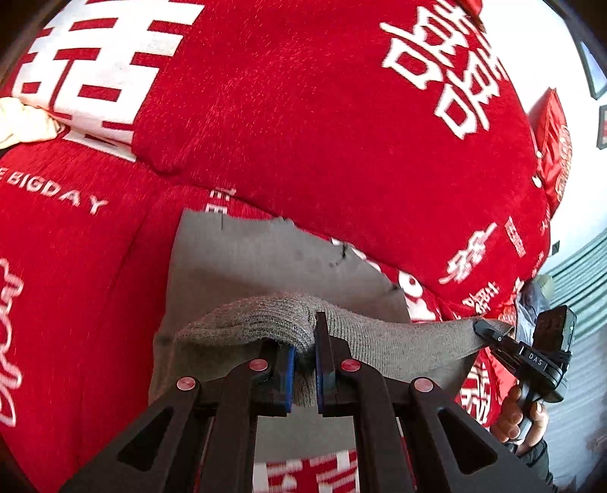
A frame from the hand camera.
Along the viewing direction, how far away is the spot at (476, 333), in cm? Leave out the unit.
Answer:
21.0
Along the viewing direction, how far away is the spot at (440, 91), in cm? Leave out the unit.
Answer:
23.0
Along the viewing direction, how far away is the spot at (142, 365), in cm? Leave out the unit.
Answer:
17.4
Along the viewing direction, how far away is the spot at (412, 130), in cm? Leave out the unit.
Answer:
27.0
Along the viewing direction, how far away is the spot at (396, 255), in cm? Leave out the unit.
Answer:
43.8
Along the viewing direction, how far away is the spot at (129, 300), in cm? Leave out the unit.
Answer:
20.2
